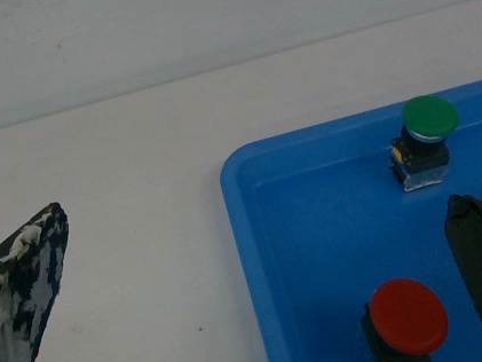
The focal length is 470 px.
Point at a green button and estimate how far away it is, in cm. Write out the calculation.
Location: (429, 116)
Endpoints: (403, 116), (458, 116)
Size in pixels = 458 − 403 = 55 px
Real size ≈ 3.7 cm
Depth = focal length × real size ÷ size in pixels = 470 × 3.7 ÷ 55 = 31.6 cm
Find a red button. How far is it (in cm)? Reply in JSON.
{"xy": [407, 311], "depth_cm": 24.2}
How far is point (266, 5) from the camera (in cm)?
52.3
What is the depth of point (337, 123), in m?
0.40
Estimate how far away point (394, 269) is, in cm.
33.4
